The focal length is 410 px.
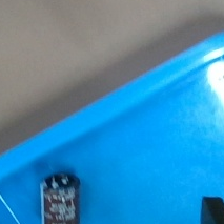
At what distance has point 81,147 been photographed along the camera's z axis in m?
0.323

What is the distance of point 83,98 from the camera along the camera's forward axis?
314mm

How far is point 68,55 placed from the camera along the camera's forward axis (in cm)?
30.3

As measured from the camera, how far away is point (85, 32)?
297 millimetres

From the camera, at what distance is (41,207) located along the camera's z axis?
340 millimetres

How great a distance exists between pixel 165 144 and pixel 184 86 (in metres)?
0.048

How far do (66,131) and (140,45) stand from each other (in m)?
0.082

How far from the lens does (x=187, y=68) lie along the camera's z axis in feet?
0.894

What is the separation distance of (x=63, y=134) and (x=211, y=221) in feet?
0.547

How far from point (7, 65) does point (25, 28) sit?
0.032m

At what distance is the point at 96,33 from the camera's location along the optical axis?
29.8 centimetres

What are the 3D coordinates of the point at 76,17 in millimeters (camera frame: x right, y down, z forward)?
(-26, -70, 294)

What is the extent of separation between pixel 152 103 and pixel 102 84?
0.131ft

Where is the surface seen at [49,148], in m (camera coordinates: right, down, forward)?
(-0.044, 0.025, 0.294)

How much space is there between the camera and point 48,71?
1.008 feet

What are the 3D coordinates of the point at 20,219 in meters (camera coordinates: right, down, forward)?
(-0.075, 0.087, 0.345)

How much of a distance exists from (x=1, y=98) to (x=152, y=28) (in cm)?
12.7

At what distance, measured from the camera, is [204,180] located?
13.04 inches
